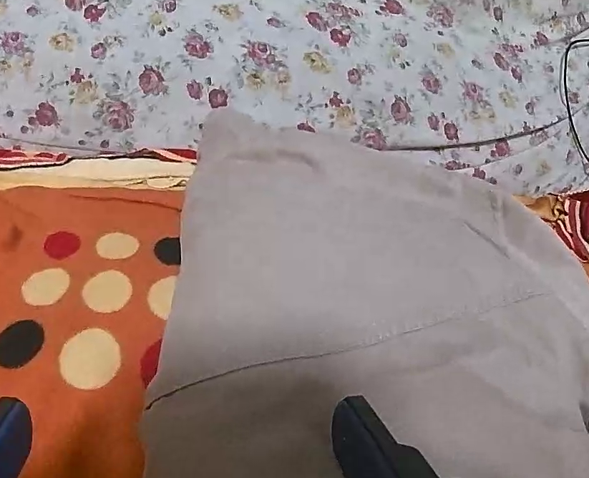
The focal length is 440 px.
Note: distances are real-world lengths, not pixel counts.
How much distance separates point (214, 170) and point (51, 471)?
0.561ft

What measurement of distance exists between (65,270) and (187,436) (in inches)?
6.60

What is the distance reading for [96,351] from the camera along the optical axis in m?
0.188

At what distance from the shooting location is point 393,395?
129 mm

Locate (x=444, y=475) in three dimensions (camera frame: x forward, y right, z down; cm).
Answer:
(10.7, 4.6, 6.3)

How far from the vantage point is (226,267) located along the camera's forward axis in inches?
6.66

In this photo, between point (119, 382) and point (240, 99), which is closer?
point (119, 382)

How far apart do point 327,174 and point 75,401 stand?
164 millimetres

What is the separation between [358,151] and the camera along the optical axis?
9.91 inches

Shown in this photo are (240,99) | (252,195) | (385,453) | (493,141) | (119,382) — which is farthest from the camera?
(493,141)

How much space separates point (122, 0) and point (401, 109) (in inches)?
12.29

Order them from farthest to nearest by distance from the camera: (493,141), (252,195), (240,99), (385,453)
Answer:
1. (493,141)
2. (240,99)
3. (252,195)
4. (385,453)

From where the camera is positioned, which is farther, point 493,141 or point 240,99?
point 493,141

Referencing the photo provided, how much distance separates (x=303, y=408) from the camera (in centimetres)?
12.2

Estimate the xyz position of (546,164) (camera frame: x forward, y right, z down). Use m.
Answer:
(0.521, 0.346, -0.105)

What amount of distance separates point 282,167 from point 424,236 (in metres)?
0.082

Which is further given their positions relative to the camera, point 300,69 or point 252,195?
point 300,69

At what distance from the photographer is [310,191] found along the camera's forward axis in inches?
8.45

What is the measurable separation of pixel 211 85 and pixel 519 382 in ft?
1.216

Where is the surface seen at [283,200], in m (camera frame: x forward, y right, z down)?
(0.207, -0.005, -0.018)

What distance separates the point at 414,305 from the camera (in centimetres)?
16.2

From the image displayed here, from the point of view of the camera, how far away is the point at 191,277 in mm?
168

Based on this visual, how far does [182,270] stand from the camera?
173 millimetres
